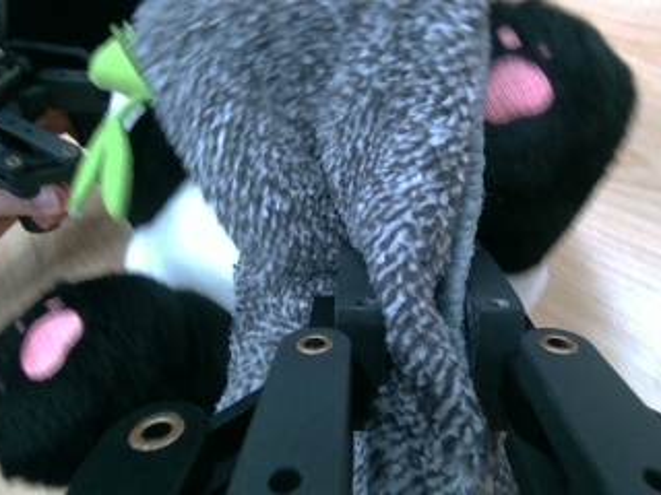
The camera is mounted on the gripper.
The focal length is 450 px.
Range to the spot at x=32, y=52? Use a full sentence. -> The spot at x=32, y=52 lies at roughly 10.3 inches from the camera.
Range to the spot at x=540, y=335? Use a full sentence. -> The spot at x=540, y=335 lies at roughly 2.8 inches from the camera.
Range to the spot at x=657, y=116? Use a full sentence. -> The spot at x=657, y=116 lies at roughly 6.8 inches from the camera.
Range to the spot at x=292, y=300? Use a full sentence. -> The spot at x=292, y=300 lies at roughly 4.0 inches from the camera.
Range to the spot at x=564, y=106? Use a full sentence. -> The spot at x=564, y=106 lies at roughly 4.0 inches from the camera.
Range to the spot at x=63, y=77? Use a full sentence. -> The spot at x=63, y=77 lies at roughly 10.1 inches from the camera.
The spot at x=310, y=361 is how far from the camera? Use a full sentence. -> The distance between the lens and the spot at x=310, y=361 is 2.7 inches.
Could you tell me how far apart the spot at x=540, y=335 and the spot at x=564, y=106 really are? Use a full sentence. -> The actual distance between the spot at x=540, y=335 and the spot at x=564, y=106 is close to 2.4 inches.
